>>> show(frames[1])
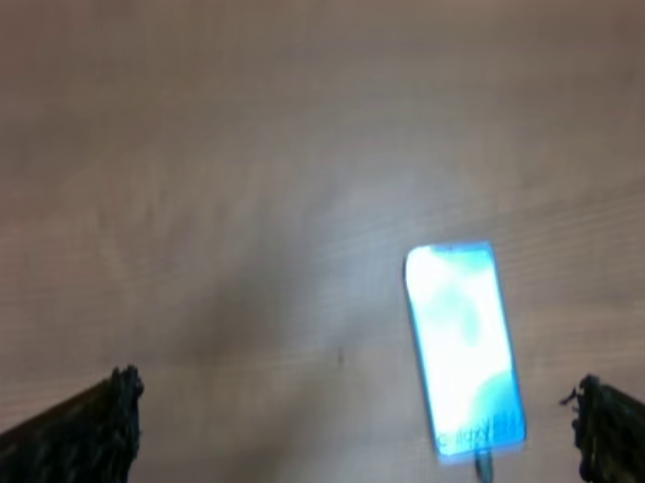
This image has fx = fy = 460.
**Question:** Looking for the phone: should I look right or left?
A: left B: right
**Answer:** B

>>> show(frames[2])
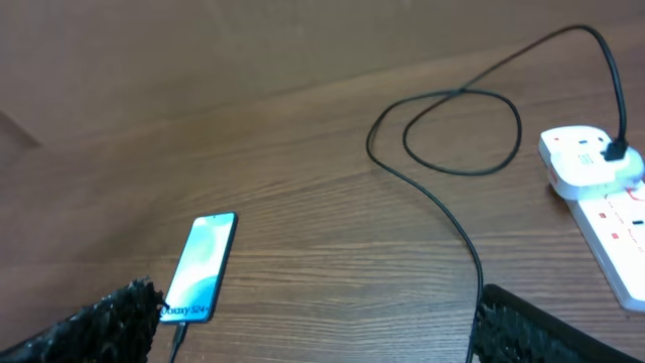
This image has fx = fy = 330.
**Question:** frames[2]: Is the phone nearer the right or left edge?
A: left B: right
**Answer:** A

